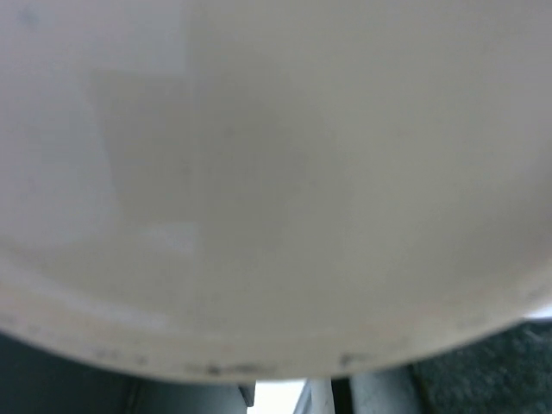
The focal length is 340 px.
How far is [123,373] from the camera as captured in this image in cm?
3.1

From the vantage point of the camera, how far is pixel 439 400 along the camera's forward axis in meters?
0.029

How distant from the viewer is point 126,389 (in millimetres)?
31

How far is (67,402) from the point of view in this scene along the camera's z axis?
0.096ft

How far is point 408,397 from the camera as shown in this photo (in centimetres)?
3.3

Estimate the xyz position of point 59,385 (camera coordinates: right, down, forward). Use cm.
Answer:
(-2.0, 1.6, 3.0)

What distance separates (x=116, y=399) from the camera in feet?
0.098

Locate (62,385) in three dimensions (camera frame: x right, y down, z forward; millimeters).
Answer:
(-20, 16, 31)

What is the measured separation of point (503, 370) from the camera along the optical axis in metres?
0.031

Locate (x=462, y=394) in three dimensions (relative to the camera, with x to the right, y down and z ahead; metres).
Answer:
(0.016, 0.017, 0.029)

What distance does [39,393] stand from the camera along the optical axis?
30 millimetres

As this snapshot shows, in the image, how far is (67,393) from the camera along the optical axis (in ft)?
0.098
